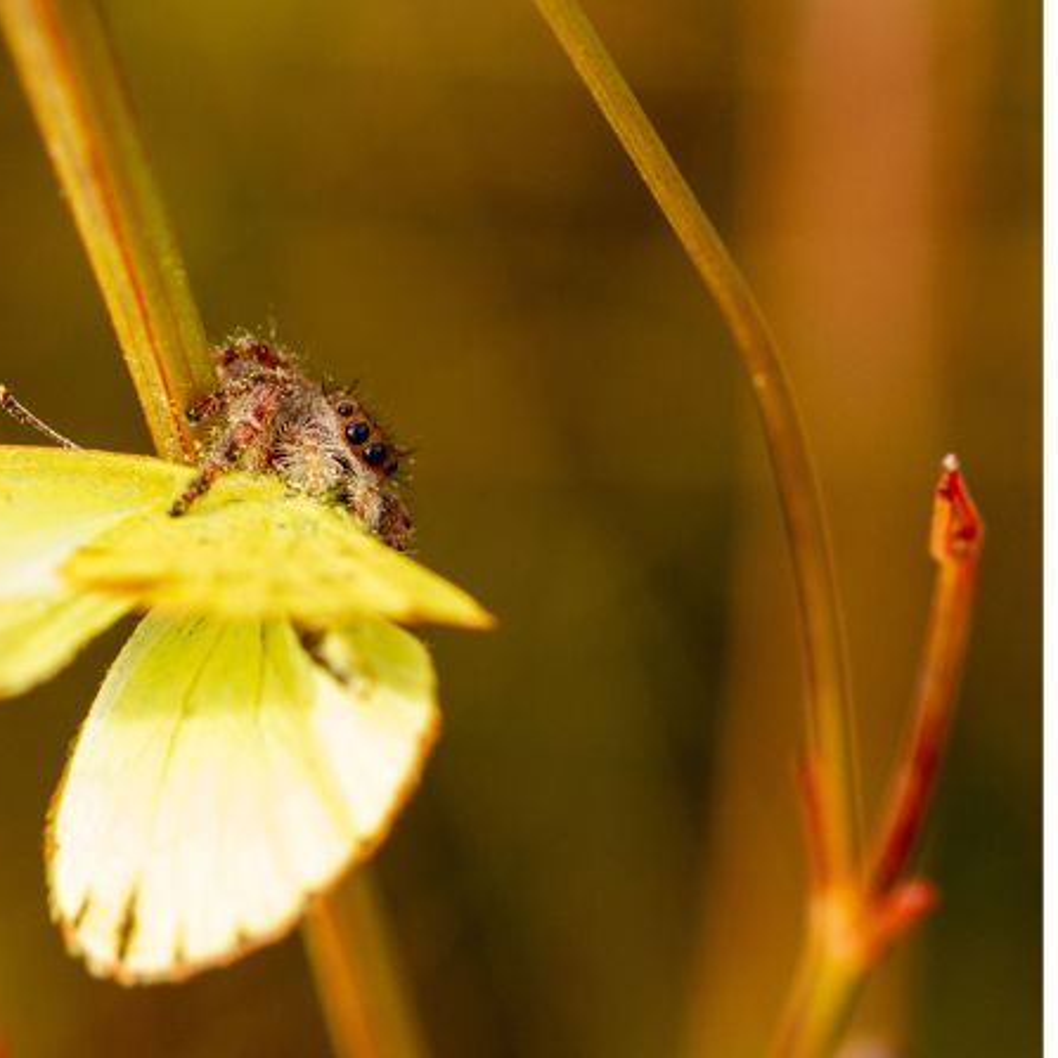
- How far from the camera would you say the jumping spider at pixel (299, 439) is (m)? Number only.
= 0.077
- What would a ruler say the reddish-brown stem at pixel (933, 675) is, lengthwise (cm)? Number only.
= 1.4
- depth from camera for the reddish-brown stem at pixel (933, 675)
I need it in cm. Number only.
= 8.1
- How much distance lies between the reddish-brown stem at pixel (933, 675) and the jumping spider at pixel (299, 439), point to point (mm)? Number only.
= 22
